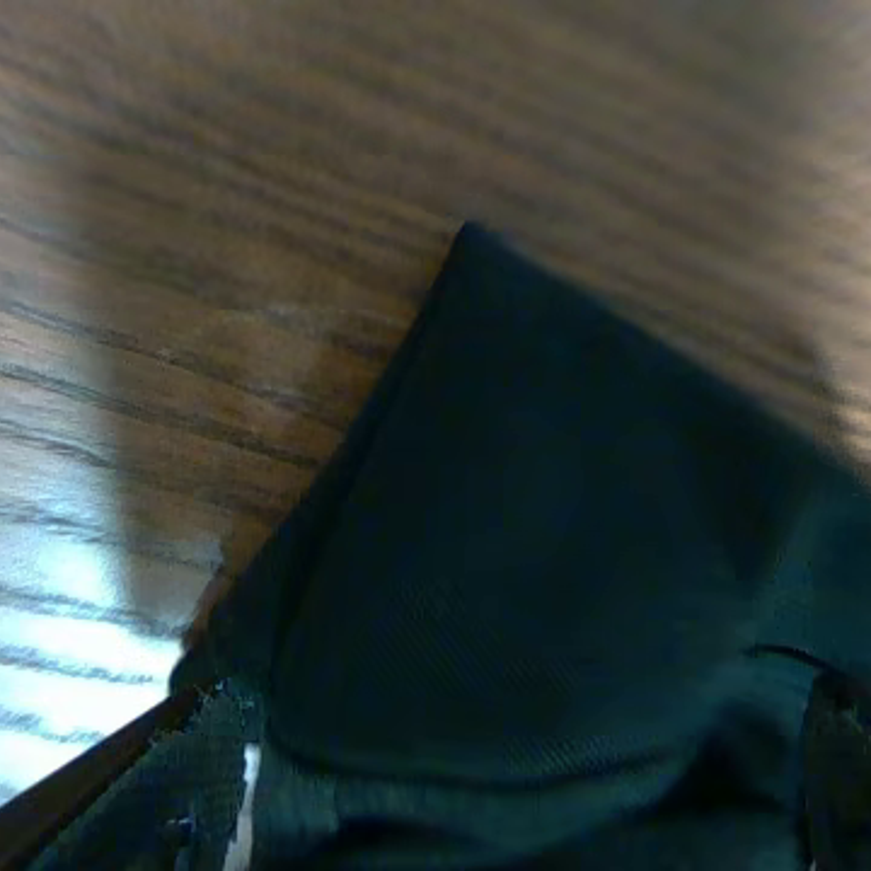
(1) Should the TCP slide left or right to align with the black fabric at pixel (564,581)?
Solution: right
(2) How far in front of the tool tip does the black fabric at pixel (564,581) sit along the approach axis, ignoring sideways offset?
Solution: 1.5 inches
